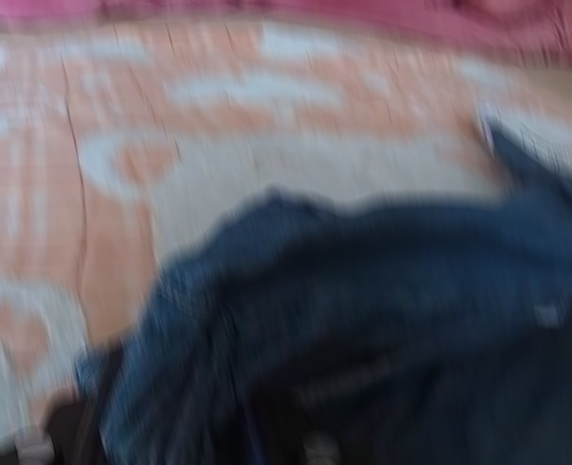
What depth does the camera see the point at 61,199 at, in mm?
Its depth is about 278 millimeters.

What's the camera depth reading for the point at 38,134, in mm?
That's 339 millimeters.

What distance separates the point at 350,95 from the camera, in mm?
That's 476 millimeters.

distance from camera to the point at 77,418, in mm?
I'd estimate 76 millimeters.

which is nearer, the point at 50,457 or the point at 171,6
The point at 50,457 is closer to the camera.

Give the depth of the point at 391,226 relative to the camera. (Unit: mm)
Roughly 116 millimeters.

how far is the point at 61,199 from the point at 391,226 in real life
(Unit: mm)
Close to 235 millimeters.

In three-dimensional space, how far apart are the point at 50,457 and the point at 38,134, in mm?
Best guess: 339 millimeters.

